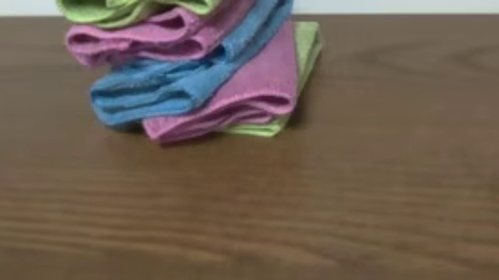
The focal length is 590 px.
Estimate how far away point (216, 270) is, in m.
0.33
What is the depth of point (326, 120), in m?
0.45
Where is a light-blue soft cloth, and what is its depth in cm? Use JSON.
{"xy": [150, 87], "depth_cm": 40.8}
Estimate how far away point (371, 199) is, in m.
0.37
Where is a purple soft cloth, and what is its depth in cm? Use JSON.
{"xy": [174, 37], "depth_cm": 38.5}
